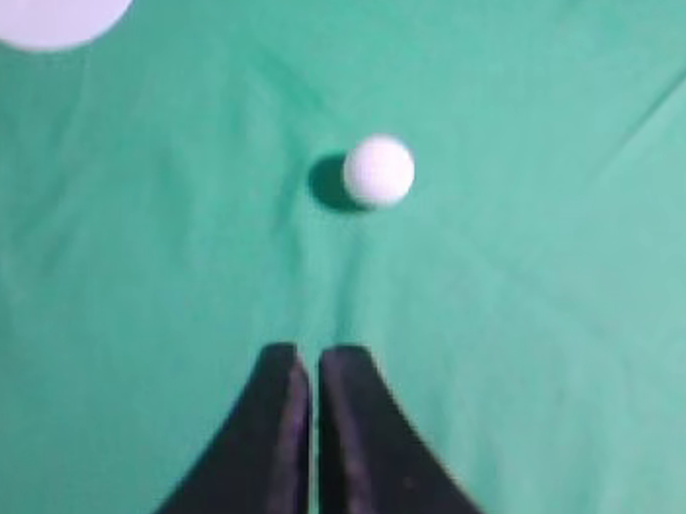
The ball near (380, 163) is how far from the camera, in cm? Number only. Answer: 54.5
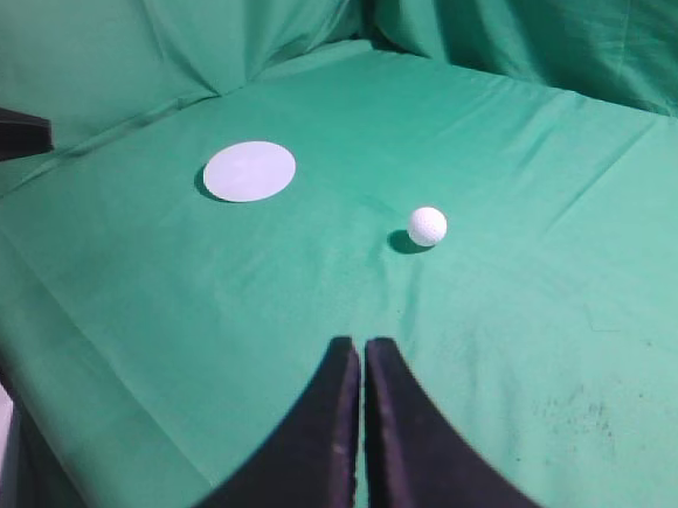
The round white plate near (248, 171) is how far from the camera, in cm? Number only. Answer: 75.9
